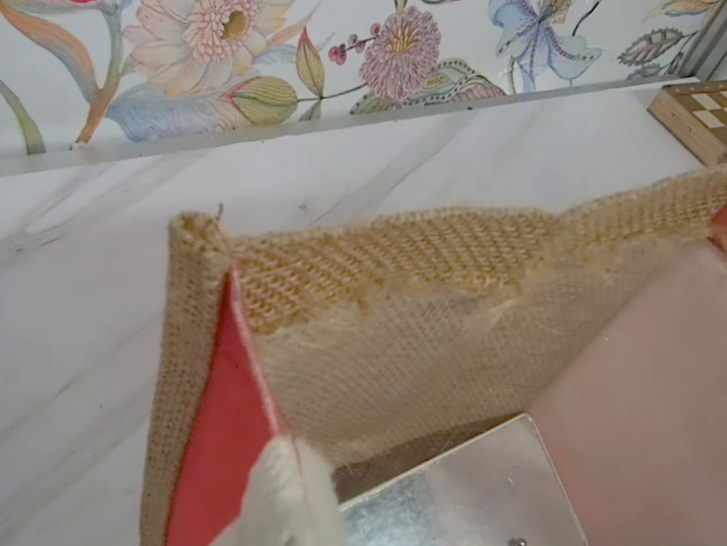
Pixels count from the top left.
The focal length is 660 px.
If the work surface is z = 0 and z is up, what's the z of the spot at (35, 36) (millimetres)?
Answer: roughly 65 millimeters
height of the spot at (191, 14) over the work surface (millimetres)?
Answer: roughly 75 millimeters
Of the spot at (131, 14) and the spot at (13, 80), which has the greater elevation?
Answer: the spot at (131, 14)
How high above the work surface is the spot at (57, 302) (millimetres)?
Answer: roughly 0 millimeters
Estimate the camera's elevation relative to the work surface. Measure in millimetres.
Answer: roughly 325 millimeters
